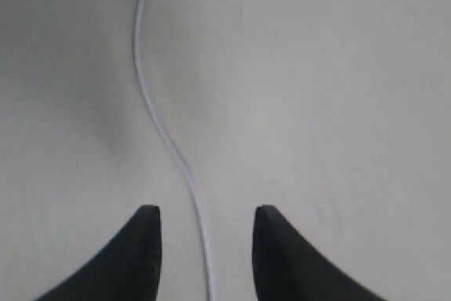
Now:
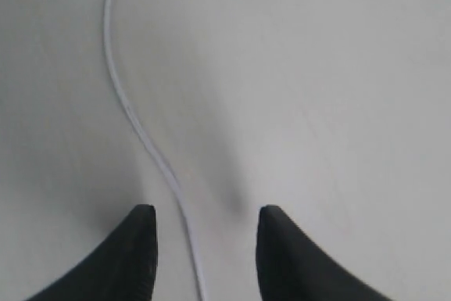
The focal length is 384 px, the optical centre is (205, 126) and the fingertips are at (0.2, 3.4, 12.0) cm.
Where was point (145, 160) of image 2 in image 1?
[165, 157]
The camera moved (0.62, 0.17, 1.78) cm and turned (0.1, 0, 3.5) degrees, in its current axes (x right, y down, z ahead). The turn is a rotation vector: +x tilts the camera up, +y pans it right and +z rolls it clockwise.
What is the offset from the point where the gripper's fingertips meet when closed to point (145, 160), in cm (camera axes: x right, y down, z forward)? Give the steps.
In image 1: (165, 157)
Lens distortion: small
With the camera's turn undone = (165, 157) rotated by (-0.1, 0, -3.5) degrees = (167, 160)
Disparity in x = 167 − 145 = 22 px
Pixels from centre = 167 − 205 = -38 px
Depth = (focal length × move right − pixels from centre × move ahead) / disparity = (384 × 0.62 − (-38) × 1.78) / 22 = (238.08 − (-67.64)) / 22 = 305.72 / 22 = 13.9 cm
Right of the camera = (x − centre x) × depth / focal length = (145 − 205) × 13.9 / 384 = -2.2 cm
Down from the camera = (y − centre y) × depth / focal length = (160 − 126) × 13.9 / 384 = 1.2 cm
Offset = (right, down, depth) − fingertips = (-2.2, 1.2, 13.9) − (0.2, 3.4, 12.0) = (-2.4, -2.2, 1.9) cm
Between the fingers? no
